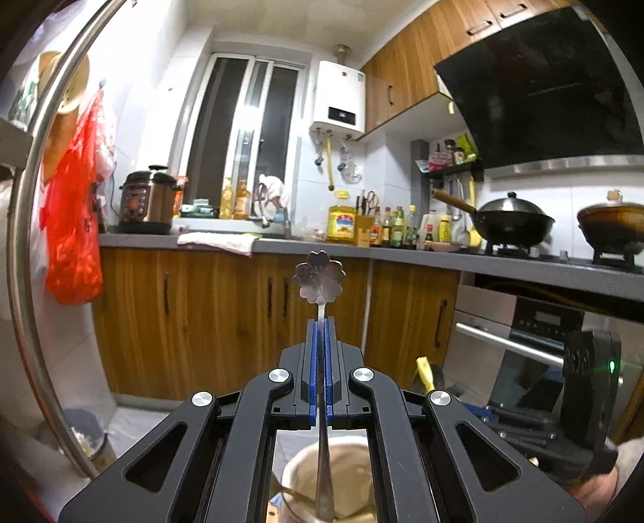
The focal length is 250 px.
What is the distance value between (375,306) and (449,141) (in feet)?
3.238

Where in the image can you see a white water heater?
(340, 99)

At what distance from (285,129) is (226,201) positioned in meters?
0.716

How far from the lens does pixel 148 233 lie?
0.821 metres

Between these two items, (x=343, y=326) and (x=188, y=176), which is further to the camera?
(x=188, y=176)

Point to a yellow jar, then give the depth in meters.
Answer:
(341,223), 1.411 meters

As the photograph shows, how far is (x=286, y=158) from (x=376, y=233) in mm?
841

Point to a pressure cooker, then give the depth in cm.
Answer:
[147, 199], 79.0 cm

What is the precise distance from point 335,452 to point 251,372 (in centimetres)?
91.4

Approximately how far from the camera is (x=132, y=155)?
926mm

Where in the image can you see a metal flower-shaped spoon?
(320, 276)

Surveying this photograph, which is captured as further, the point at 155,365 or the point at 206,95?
the point at 206,95

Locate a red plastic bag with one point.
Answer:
[75, 225]

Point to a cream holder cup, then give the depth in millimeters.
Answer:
[346,463], 133 millimeters

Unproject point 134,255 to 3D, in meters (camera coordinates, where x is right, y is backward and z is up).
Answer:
(-0.690, -0.721, 0.038)

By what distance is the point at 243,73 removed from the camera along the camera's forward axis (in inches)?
54.80

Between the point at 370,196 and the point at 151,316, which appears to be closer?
the point at 151,316

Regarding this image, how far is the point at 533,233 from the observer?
61.4 cm

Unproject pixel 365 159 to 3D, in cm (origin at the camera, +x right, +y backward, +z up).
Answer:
(29.9, -160.8, 74.4)

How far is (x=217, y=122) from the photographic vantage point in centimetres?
139.1

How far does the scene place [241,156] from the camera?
1492mm

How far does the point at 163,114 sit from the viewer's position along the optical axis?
101.3 cm

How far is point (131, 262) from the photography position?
0.719 metres
